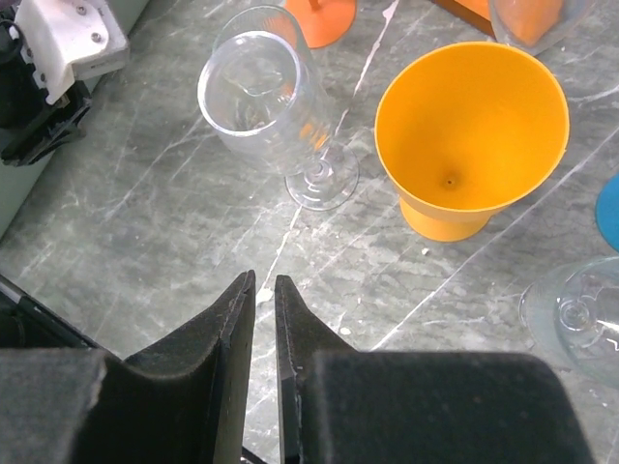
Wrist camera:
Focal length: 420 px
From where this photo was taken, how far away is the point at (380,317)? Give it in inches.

Its depth is about 14.1 in.

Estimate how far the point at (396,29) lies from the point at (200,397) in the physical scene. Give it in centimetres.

40.9 cm

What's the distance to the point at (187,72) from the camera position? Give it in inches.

About 17.4 in from the camera.

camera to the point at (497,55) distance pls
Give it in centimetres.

20.5 cm, roughly.

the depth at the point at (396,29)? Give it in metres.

Roughly 0.393 m from the viewpoint.

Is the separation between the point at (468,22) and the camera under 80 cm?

Yep.

